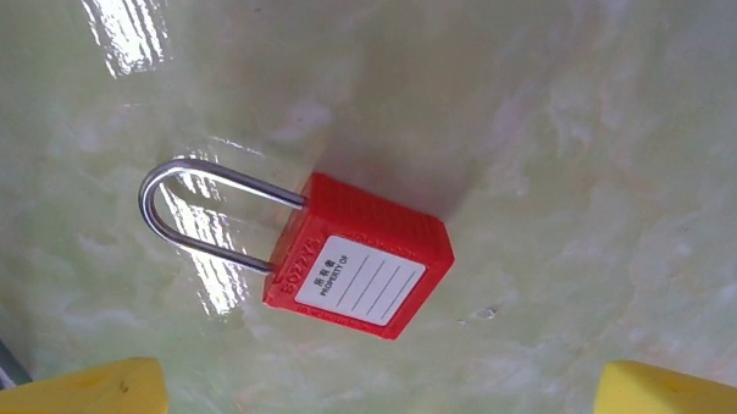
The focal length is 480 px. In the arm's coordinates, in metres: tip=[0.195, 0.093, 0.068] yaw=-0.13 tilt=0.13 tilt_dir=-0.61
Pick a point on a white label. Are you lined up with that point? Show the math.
White label: pixel (361, 282)
Spot straight below the gripper: (362, 231)
Error right in the image ~ -0.001 m
Error up in the image ~ -0.018 m
Image right, in the arm's axes = (cos(yaw), sin(yaw)) = (cos(-0.13), sin(-0.13)) = (0.992, -0.130)
Image up, in the arm's axes = (-sin(yaw), cos(yaw)) = (0.130, 0.992)
Move = error right * image right + error up * image up = -0.001 * (0.992, -0.130) + (-0.018) * (0.130, 0.992) = (-0.003, -0.018) m
Target = tip + move = (0.195, 0.093) + (-0.003, -0.018) = (0.192, 0.075) m
Length of the move = sqrt((-0.003)**2 + (-0.018)**2) = 0.018 m
Lined up (within 0.02 m)? 0.018 < 0.02, so yes
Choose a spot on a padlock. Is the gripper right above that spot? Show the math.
Padlock: pixel (358, 259)
Spot straight below the gripper: (362, 231)
Error right in the image ~ -0.002 m
Error up in the image ~ -0.009 m
Image right, in the arm's axes = (cos(yaw), sin(yaw)) = (cos(-0.13), sin(-0.13)) = (0.992, -0.130)
Image up, in the arm's axes = (-sin(yaw), cos(yaw)) = (0.130, 0.992)
Move = error right * image right + error up * image up = -0.002 * (0.992, -0.130) + (-0.009) * (0.130, 0.992) = (-0.003, -0.009) m
Target = tip + move = (0.195, 0.093) + (-0.003, -0.009) = (0.192, 0.084) m
Length of the move = sqrt((-0.003)**2 + (-0.009)**2) = 0.009 m
Lined up (within 0.02 m)? 0.009 < 0.02, so yes
